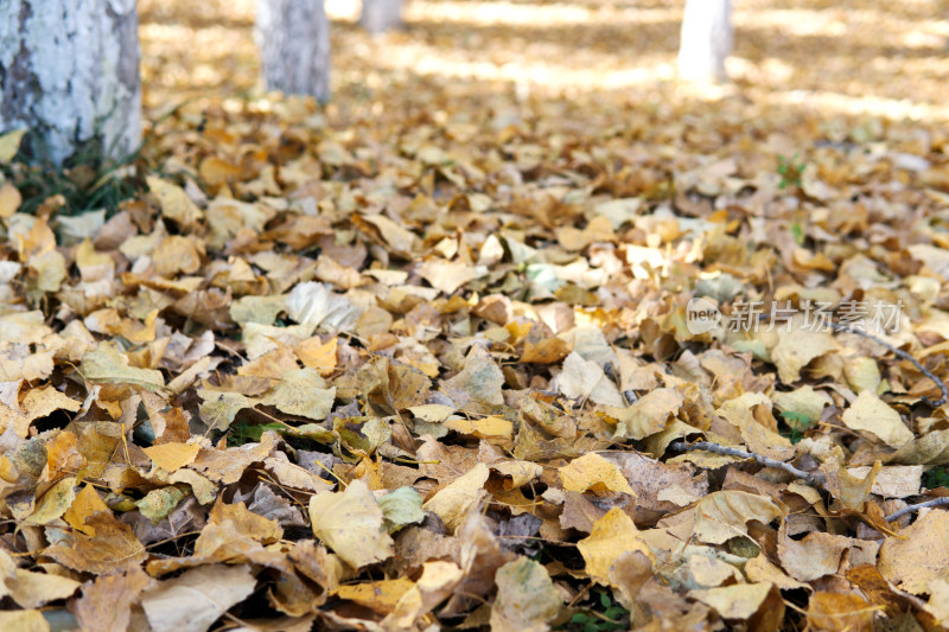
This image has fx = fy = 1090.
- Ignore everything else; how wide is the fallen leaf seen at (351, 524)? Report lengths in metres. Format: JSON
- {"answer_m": 0.053}
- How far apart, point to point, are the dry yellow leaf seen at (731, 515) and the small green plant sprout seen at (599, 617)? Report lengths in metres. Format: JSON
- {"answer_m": 0.120}
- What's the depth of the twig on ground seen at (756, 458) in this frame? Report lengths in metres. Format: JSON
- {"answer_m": 0.751}
